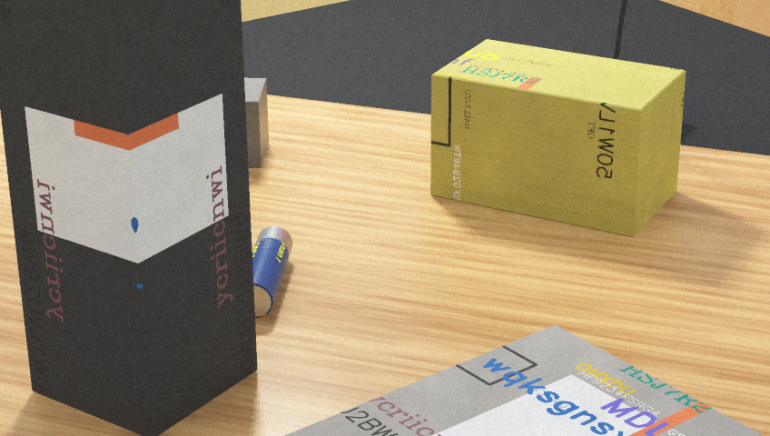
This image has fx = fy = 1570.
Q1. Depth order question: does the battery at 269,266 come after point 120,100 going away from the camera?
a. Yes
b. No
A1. a

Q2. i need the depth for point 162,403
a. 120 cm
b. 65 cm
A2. b

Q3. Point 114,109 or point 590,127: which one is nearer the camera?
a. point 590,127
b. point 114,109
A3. b

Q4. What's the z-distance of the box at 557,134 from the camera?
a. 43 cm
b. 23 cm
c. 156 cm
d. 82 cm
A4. d

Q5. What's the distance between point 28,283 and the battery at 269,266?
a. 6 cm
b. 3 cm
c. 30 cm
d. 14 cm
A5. d

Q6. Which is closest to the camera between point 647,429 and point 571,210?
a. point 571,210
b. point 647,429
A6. b

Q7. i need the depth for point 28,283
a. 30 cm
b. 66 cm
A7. b

